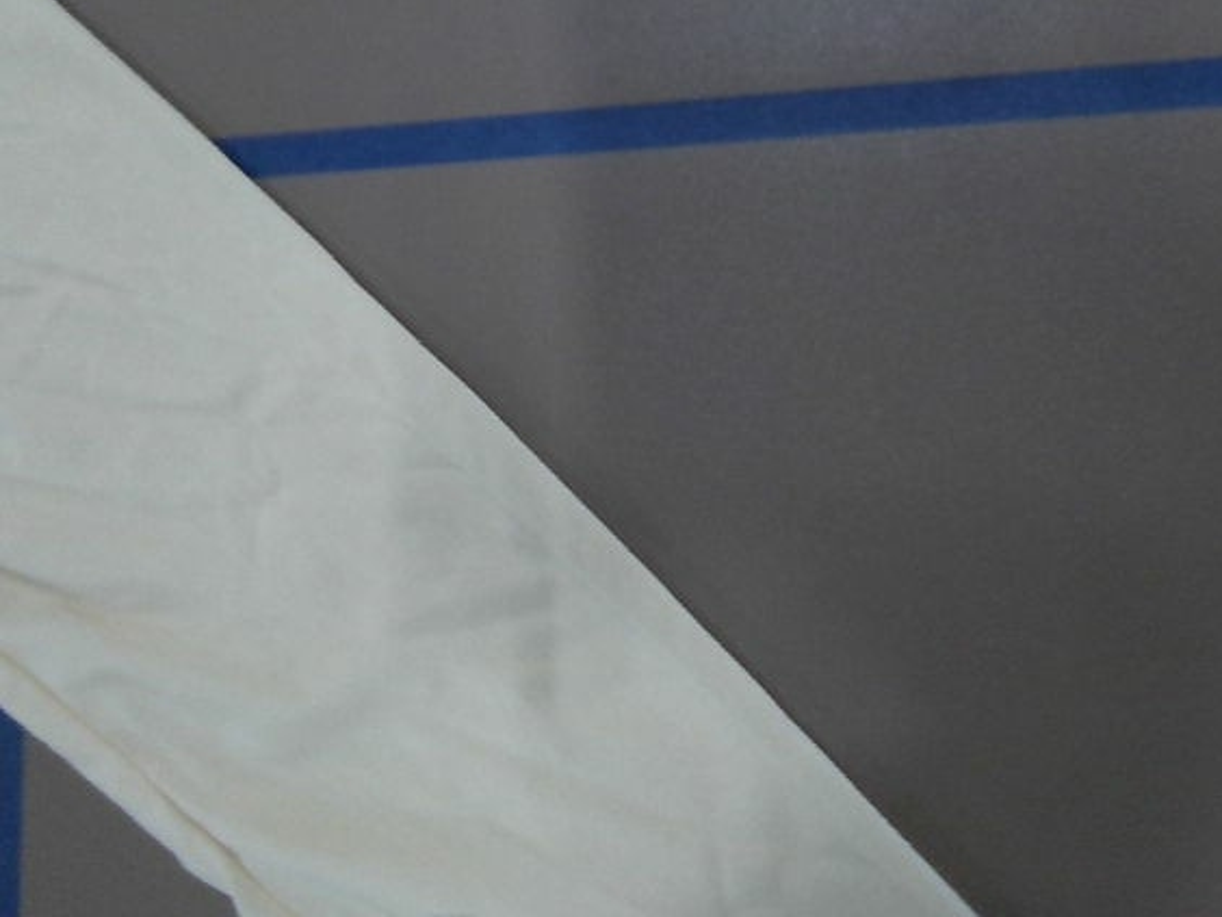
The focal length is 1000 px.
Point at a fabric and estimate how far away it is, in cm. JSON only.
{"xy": [315, 618], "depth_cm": 22.0}
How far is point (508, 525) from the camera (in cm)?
21.5
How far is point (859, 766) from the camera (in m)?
0.203
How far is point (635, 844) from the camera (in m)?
0.207
